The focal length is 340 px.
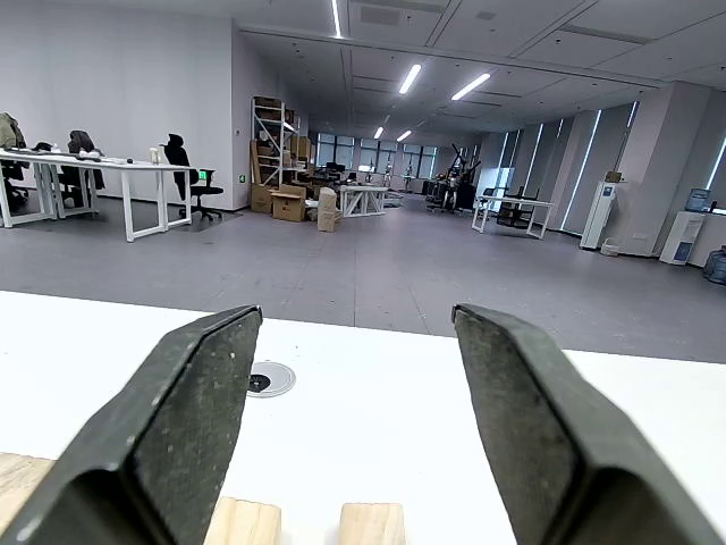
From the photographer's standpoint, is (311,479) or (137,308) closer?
(311,479)

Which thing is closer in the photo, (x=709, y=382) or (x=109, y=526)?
(x=109, y=526)

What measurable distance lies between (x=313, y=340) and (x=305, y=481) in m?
0.198

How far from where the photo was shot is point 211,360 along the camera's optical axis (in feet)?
0.240

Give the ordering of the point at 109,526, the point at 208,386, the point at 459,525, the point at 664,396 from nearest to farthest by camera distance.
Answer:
1. the point at 109,526
2. the point at 208,386
3. the point at 459,525
4. the point at 664,396

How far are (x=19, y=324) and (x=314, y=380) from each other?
1.093 ft

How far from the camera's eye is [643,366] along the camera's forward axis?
0.445 metres

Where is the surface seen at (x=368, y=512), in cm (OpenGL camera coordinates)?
(0.5, -12.6, -19.9)

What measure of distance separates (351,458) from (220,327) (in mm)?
217

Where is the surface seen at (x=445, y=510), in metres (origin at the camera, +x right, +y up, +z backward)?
(0.057, -0.143, -0.228)

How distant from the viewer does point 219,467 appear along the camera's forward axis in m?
0.075

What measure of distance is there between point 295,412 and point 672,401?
1.330 ft

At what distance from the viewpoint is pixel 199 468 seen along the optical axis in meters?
0.068

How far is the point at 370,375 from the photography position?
364mm

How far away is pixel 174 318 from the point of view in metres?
0.427

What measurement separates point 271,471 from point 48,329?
31.7 cm

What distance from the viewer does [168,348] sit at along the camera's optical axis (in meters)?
0.069

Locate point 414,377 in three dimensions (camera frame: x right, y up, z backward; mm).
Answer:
(59, -89, -369)

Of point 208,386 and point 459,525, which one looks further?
point 459,525

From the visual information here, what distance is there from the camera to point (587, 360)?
44.7 centimetres

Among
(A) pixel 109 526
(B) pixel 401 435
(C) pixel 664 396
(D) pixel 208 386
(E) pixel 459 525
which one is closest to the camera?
(A) pixel 109 526

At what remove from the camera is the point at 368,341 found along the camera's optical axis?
43.2 centimetres

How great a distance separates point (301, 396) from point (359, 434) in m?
0.068
